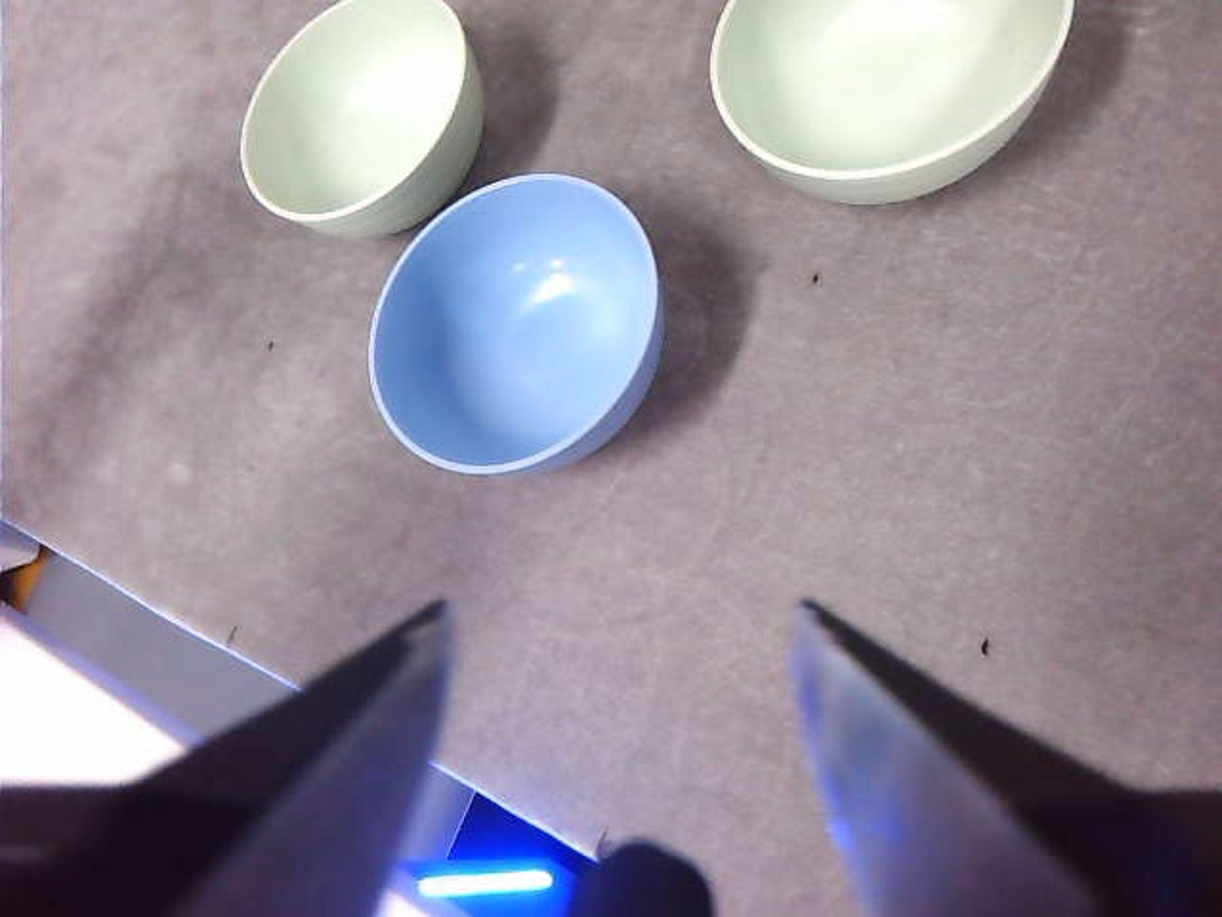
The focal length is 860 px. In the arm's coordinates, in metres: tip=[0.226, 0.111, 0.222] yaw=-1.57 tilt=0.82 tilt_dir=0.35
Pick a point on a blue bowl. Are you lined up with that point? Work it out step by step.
Blue bowl: pixel (518, 325)
Going straight down, the gripper lands at: (813, 732)
Error right in the picture ≈ -0.128 m
Error up in the picture ≈ 0.190 m
Picture right, in the arm's axes = (cos(yaw), sin(yaw)) = (cos(-1.57), sin(-1.57)) = (0.001, -1.000)
Picture up, in the arm's axes = (-sin(yaw), cos(yaw)) = (1.000, 0.001)
Move = error right × picture right + error up × picture up = -0.128 × (0.001, -1.000) + 0.190 × (1.000, 0.001) = (0.190, 0.128) m
Target = tip + move = (0.226, 0.111) + (0.190, 0.128) = (0.416, 0.239) m
Length of the move = √(0.190² + 0.128²) = 0.229 m
Lined up (within 0.02 m)? 0.229 ≥ 0.02, so no
